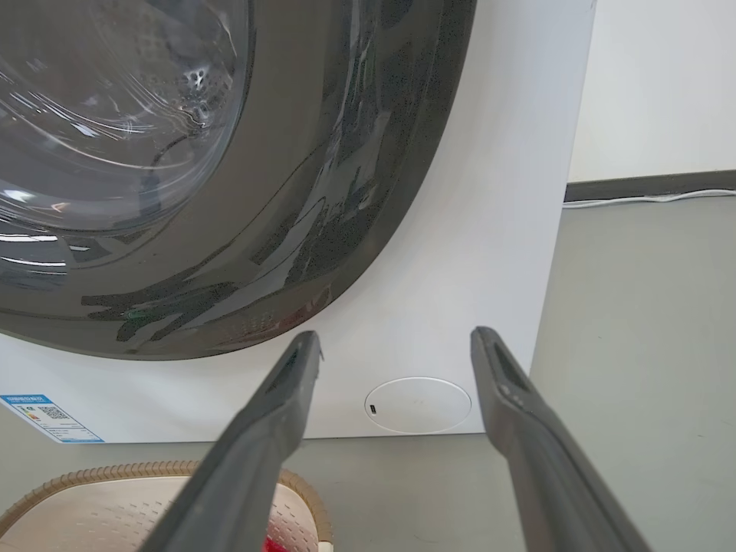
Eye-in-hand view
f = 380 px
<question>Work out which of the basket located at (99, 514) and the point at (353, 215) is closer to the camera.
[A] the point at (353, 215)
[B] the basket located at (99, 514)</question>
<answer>A</answer>
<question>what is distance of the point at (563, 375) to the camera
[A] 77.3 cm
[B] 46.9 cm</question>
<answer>B</answer>
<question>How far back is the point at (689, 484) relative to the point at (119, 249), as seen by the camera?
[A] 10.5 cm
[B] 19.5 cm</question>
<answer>A</answer>
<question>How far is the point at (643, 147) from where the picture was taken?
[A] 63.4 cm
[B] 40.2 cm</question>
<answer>A</answer>
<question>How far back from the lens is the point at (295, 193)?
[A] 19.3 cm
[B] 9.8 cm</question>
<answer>A</answer>
